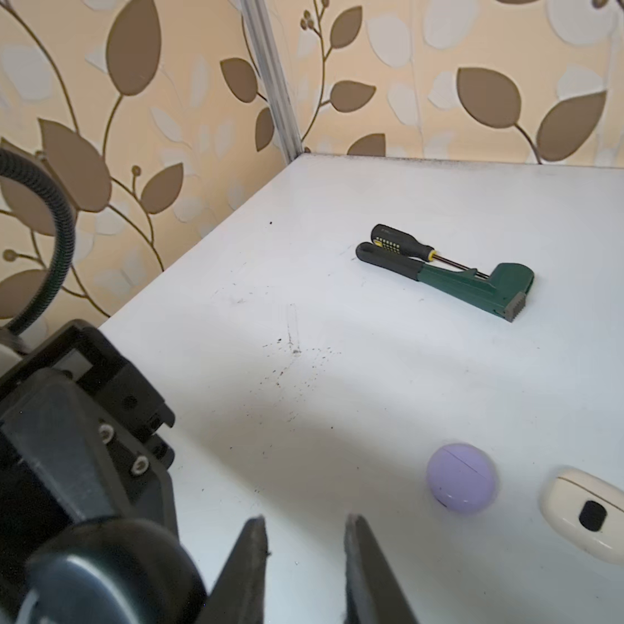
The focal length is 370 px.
To be in line with the lilac case at pixel [461, 478], the fingertips should slide 129 mm to the right.
The Euclidean distance from the gripper fingertips to the cream case at pixel [592, 514] is 254 mm.
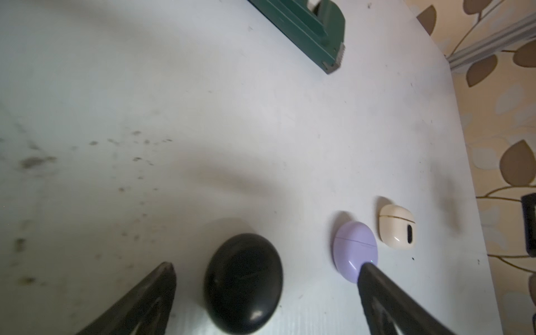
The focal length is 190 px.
To be in line with the shut black case at pixel [243, 284], the fingertips should slide 13 mm to the left.
